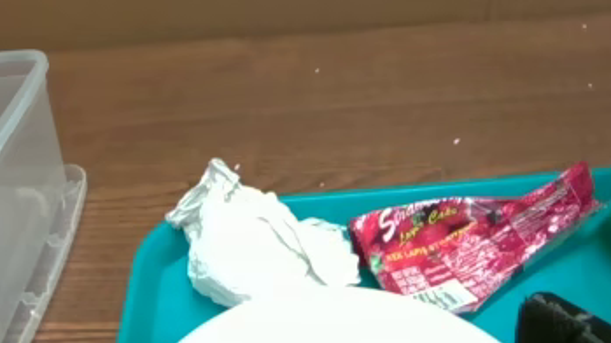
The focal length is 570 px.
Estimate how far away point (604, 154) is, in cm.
38.4
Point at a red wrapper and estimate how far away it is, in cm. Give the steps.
Position in the image: (445, 249)
Opposite edges: (374, 272), (577, 225)
Apparent span = sqrt((577 - 374)^2 + (272 - 225)^2) = 208 px
Real span ≈ 11.1 cm
Distance = focal length * real span / apparent span = 570 * 11.1 / 208 = 30.4 cm
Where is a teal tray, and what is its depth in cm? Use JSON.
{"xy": [585, 270], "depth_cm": 29.9}
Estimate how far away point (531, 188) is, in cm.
34.0
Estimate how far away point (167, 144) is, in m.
0.454
